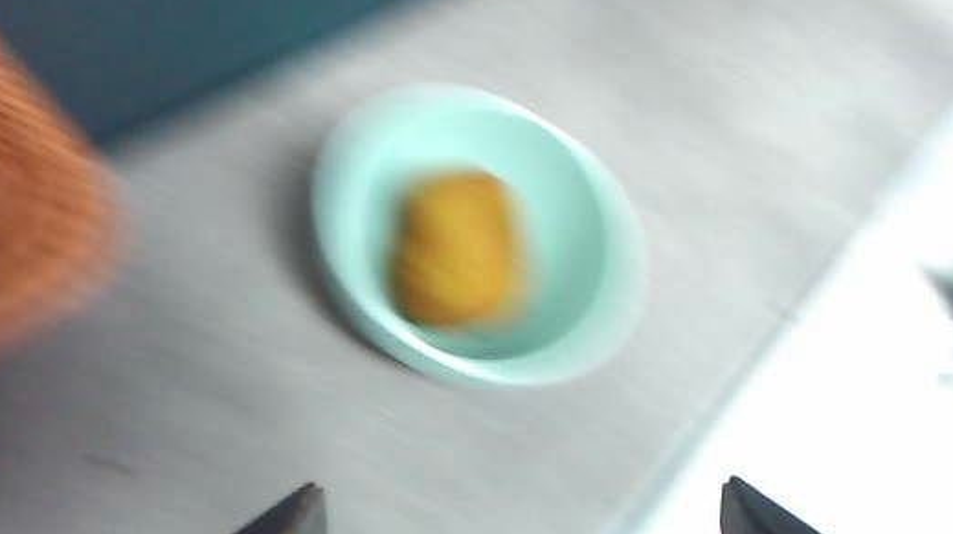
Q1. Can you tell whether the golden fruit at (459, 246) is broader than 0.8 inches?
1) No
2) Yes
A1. 2

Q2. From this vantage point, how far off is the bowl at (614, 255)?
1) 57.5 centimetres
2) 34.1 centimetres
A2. 2

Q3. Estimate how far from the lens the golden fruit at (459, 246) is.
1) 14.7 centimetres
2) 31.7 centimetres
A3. 2

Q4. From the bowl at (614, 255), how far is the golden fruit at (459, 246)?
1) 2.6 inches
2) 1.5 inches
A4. 1

